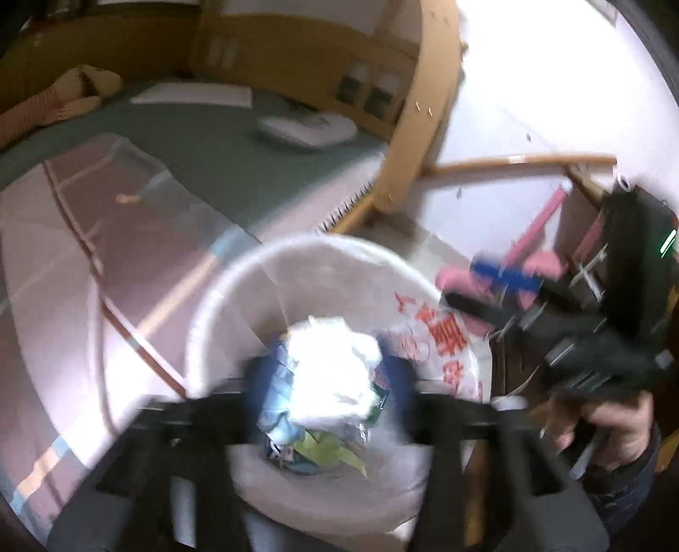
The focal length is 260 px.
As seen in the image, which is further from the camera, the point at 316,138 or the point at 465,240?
the point at 465,240

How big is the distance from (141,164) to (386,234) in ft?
3.455

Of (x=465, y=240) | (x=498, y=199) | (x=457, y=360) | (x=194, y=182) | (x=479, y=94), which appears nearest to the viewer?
(x=457, y=360)

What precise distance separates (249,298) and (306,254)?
0.074 meters

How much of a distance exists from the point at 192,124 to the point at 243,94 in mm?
534

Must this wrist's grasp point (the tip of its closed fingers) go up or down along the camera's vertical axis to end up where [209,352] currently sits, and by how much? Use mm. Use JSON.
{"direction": "down", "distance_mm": 21}

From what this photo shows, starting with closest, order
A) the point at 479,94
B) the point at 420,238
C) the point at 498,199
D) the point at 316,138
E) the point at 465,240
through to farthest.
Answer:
the point at 316,138 < the point at 479,94 < the point at 498,199 < the point at 465,240 < the point at 420,238

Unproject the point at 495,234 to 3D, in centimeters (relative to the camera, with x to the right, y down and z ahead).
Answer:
(78.6, -18.0, 103.9)

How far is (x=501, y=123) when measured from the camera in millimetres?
760

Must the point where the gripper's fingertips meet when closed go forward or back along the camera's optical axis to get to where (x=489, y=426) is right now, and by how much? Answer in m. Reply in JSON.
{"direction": "back", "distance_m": 0.072}

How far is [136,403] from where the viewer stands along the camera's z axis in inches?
6.51

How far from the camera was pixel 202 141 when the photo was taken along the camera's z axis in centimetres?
51.1

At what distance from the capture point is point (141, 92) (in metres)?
0.714

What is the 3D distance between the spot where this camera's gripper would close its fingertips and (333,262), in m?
0.162

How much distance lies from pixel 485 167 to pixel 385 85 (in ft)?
1.742

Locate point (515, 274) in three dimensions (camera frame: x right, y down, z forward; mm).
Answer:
(146, 2, 166)

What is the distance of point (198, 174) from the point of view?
1.364ft

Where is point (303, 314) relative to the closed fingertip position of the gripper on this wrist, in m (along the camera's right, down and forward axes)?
(-0.032, 0.019, 0.199)

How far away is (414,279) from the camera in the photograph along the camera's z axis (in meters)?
0.284

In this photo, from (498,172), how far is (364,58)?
73.7 cm

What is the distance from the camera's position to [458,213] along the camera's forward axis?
1.079 m

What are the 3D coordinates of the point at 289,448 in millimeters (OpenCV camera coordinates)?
(-46, 205, 252)

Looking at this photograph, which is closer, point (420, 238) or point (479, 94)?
point (479, 94)

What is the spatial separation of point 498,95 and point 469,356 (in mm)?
1063

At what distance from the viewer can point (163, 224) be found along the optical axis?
30.7 centimetres

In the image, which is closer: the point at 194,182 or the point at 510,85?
the point at 194,182

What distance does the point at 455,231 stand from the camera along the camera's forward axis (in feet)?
3.725
